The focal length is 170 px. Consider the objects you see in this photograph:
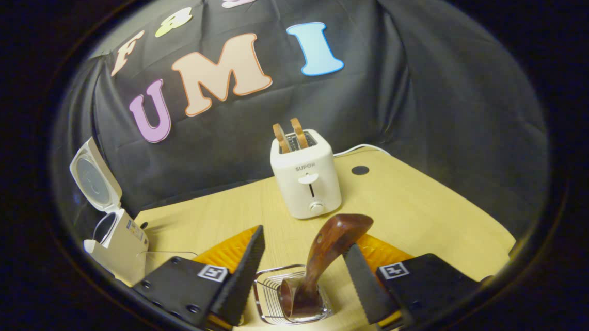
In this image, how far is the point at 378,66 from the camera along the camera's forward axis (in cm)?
50.4

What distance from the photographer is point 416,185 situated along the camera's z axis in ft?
1.15

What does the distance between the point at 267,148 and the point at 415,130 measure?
65.8 centimetres

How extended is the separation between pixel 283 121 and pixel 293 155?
34.5cm

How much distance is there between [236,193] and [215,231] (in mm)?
190

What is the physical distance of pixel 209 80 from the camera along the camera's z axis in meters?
0.51

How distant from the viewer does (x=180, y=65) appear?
0.45 metres

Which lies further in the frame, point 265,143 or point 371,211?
point 265,143

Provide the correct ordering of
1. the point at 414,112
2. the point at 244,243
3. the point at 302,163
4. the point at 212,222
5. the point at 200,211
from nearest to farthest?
the point at 244,243 < the point at 302,163 < the point at 212,222 < the point at 200,211 < the point at 414,112

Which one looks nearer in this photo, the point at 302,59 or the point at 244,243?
the point at 244,243

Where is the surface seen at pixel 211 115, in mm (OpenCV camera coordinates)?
(-331, -220, 572)

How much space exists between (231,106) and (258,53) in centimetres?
26.7

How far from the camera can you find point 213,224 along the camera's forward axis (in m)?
0.42

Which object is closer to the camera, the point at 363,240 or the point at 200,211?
the point at 363,240

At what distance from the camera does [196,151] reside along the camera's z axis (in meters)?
0.62

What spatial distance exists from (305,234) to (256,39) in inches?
30.41

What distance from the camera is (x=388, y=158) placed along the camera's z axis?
0.50 metres

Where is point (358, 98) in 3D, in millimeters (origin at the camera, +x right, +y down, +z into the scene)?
(246, -296, 562)

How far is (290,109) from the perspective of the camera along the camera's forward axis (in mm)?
594

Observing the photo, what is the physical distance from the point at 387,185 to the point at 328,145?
22.1 centimetres

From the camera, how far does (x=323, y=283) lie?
210mm

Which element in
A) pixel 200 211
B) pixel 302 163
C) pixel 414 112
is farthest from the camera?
pixel 414 112

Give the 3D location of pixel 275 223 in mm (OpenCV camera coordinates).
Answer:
(-46, 160, 380)
